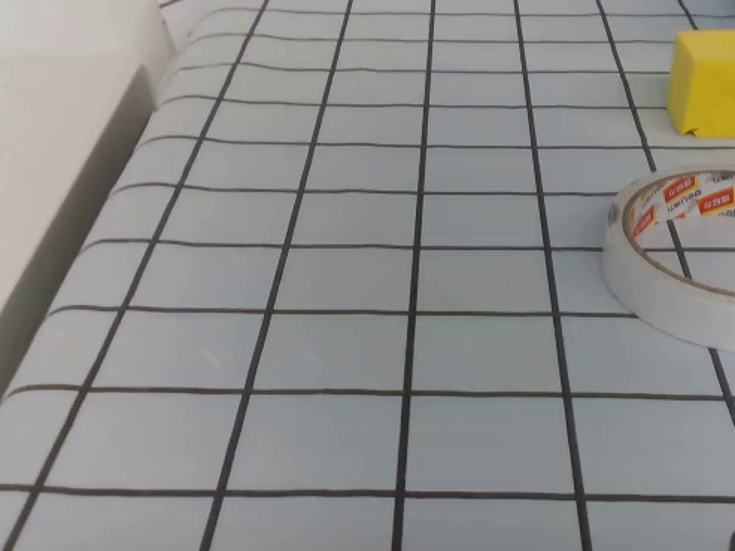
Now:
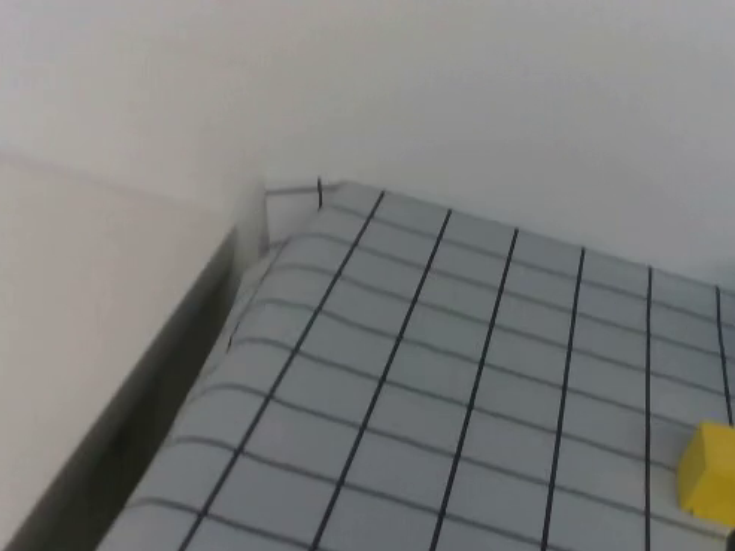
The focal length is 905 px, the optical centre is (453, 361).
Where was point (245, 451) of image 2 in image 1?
[187, 187]
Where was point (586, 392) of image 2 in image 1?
[549, 70]
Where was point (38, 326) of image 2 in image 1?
out of view
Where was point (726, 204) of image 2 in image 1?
out of view
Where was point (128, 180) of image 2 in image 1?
[15, 46]
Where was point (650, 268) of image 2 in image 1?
out of view
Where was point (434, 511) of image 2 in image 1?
[412, 193]
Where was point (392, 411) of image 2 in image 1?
[342, 127]
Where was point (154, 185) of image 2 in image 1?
[43, 42]
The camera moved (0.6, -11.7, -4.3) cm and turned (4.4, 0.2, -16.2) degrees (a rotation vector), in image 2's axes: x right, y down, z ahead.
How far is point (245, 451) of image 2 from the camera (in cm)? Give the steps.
In image 1: (187, 187)
Lens distortion: small
Without the rotation = (187, 187) rotated by (-4.4, -0.2, 16.2) degrees = (236, 191)
Shift in y = 191 - 451 = -260 px
Pixels from centre = 191 - 361 = -170 px
Depth = (focal length · move down - pixels from centre · move ahead) / shift = (905 · (-11.7) - (-170) · (-4.3)) / (-260) = (-10588.5 - 731) / (-260) = -11319.5 / (-260) = 43.5 cm
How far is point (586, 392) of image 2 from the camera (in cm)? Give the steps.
In image 1: (549, 70)
Lens distortion: small
Without the rotation = (549, 70) rotated by (-4.4, -0.2, 16.2) degrees = (610, 181)
Shift in y = 181 - 392 = -211 px
Pixels from centre = 181 - 361 = -180 px
Depth = (focal length · move down - pixels from centre · move ahead) / shift = (905 · (-11.7) - (-180) · (-4.3)) / (-211) = (-10588.5 - 774) / (-211) = -11362.5 / (-211) = 53.9 cm
